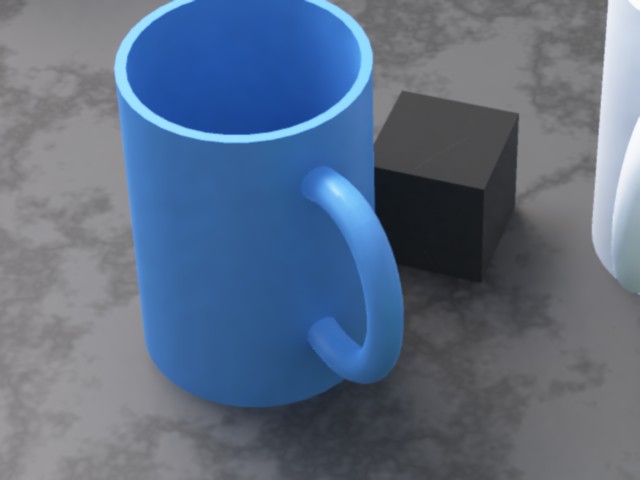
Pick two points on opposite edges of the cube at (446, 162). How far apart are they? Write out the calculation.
Actual span ~ 5.3 cm
Endpoints: (425, 270), (458, 102)
Span in pixels = sqrt((458 - 425)**2 + (270 - 102)**2) = 171 px
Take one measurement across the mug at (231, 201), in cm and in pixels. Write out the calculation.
Actual span ~ 6.8 cm
Endpoints: (131, 213), (373, 186)
Span in pixels = sqrt((373 - 131)**2 + (213 - 186)**2) = 244 px
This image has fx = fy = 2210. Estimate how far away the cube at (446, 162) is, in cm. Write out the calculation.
Depth = focal length * actual span / span in pixels = 2210 * 5.3 / 171 = 68.5 cm
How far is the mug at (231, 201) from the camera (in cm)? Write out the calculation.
Depth = focal length * actual span / span in pixels = 2210 * 6.8 / 244 = 61.6 cm
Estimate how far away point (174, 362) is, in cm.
64.2
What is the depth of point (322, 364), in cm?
63.7
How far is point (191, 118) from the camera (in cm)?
64.8
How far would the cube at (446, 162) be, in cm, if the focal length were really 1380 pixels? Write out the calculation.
Depth = focal length * actual span / span in pixels = 1380 * 5.3 / 171 = 42.8 cm
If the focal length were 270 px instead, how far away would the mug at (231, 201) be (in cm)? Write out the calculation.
Depth = focal length * actual span / span in pixels = 270 * 6.8 / 244 = 7.5 cm
